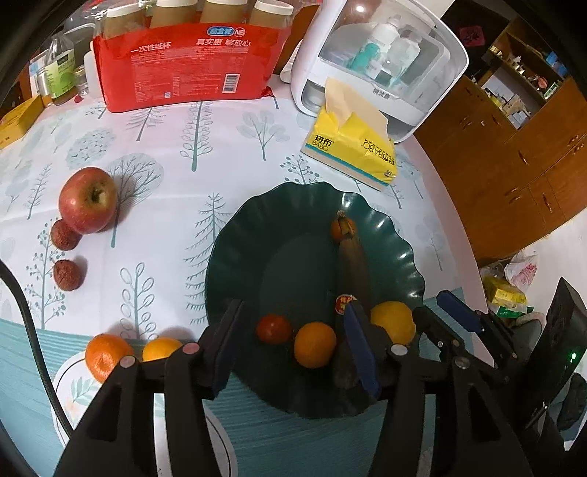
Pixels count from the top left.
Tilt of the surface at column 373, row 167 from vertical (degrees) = 6
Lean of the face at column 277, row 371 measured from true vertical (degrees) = 67
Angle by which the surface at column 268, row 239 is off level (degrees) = 21
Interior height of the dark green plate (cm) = 2
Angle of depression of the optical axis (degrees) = 58
